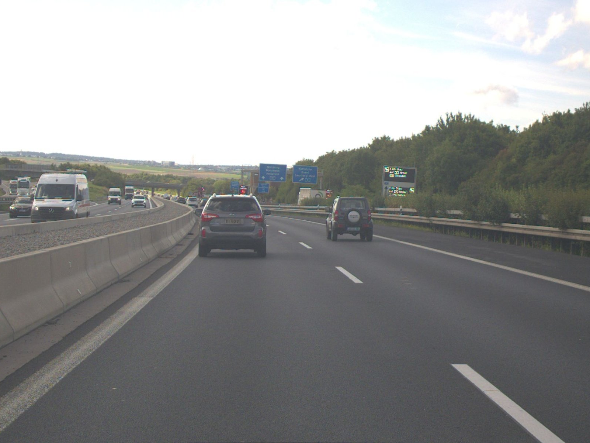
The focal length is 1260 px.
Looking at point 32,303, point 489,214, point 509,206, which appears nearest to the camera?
point 32,303

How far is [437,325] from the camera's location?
15.6 m

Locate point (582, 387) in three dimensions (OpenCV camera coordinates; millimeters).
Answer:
(2383, 1365, 10514)

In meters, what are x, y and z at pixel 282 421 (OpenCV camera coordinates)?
(-0.09, 1.39, 8.84)

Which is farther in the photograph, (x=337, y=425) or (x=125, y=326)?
(x=125, y=326)

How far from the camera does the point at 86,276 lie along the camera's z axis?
63.7ft

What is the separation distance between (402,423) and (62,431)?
233 centimetres

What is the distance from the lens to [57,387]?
33.9 ft

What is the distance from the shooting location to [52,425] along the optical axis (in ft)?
28.2

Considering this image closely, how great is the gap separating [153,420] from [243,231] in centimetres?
2346

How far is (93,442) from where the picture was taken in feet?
26.4

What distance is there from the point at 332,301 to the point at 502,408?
9.79m

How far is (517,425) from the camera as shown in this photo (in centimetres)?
873

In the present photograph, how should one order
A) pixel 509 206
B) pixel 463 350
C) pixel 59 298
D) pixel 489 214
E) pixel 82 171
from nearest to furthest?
pixel 463 350, pixel 59 298, pixel 509 206, pixel 489 214, pixel 82 171

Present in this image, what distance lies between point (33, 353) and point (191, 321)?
3.41 metres

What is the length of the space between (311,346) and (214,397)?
355 cm

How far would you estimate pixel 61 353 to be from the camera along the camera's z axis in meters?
12.6

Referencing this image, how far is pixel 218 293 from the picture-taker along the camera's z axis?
20.7m

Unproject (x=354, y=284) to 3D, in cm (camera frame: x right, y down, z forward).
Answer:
(109, 115, 2321)

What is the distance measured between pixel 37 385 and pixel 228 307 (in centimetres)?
787

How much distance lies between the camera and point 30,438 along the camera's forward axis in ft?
26.9

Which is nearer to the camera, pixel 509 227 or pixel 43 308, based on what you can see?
pixel 43 308
